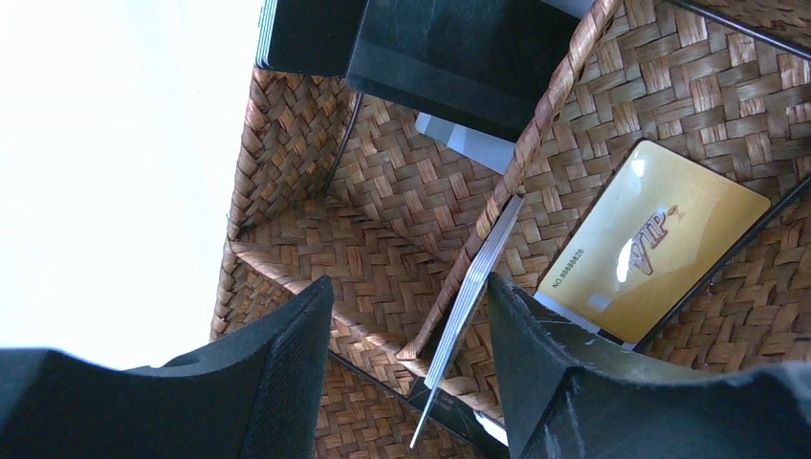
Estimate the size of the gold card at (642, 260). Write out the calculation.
Actual size ~ 8.6 cm
Opposite edges: (597, 324), (707, 170)
Size in the image = sqrt((707 - 597)**2 + (324 - 170)**2) = 189 px
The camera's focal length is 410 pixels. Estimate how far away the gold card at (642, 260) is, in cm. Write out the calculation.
Distance from the camera = focal length * actual size / size in the image = 410 * 8.6 / 189 = 18.7 cm
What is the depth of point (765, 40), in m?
0.15
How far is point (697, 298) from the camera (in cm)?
18.6
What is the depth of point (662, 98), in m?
0.16
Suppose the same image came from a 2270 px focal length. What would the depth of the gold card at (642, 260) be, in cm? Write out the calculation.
Distance from the camera = focal length * actual size / size in the image = 2270 * 8.6 / 189 = 103.3 cm
